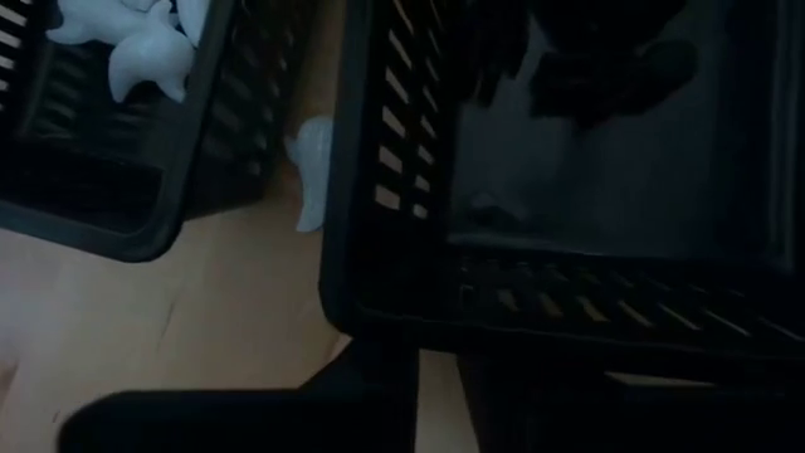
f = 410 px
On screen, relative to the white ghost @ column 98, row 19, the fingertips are lower.
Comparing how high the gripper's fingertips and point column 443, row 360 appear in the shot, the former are higher.
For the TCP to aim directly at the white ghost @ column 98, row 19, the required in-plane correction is 10.1cm to the left and 7.3cm up.
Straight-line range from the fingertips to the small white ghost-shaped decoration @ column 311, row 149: 5.4cm.
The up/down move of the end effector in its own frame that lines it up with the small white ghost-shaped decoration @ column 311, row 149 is 3.8cm up.
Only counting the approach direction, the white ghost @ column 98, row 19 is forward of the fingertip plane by 3.6cm.
